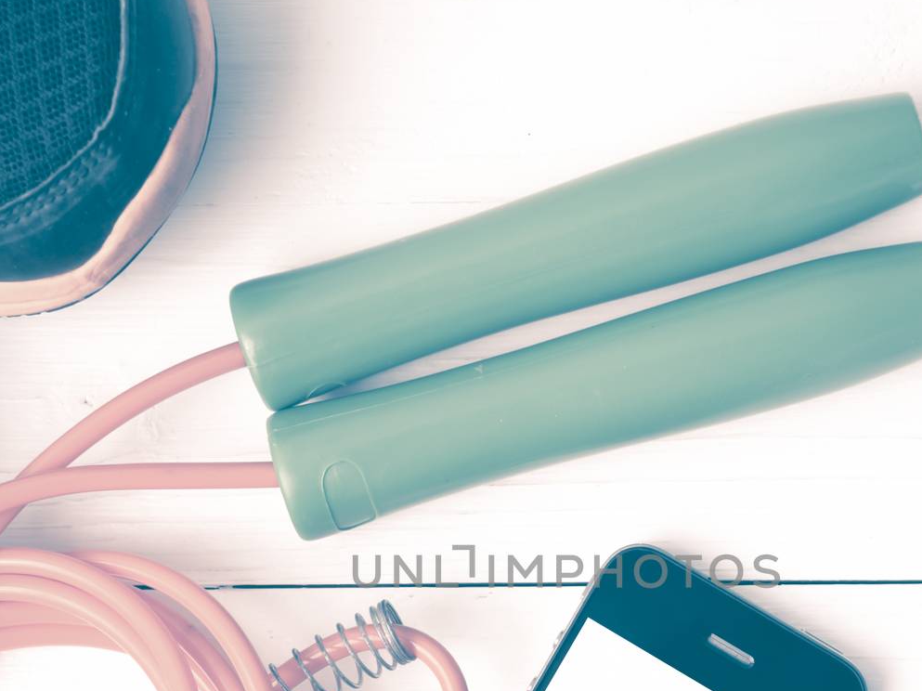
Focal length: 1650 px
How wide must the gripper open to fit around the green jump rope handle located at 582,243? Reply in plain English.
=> Around 2.1 cm across.
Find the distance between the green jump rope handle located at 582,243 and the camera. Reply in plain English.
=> The camera is 29.2 cm from the green jump rope handle located at 582,243.
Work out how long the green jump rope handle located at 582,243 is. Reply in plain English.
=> Around 12.6 cm, longest side.
